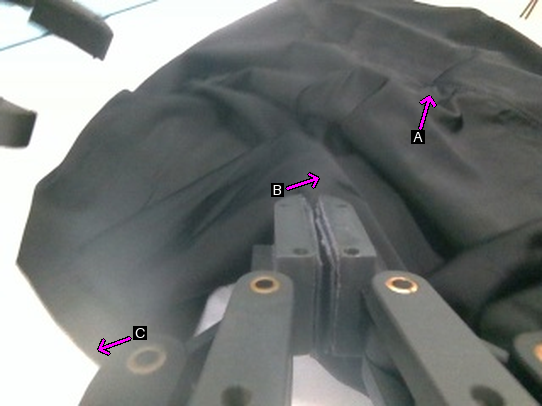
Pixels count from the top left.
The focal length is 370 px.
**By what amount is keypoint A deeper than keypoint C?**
approximately 106 millimeters

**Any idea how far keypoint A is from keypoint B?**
approximately 131 millimeters

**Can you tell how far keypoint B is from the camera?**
approximately 157 millimeters

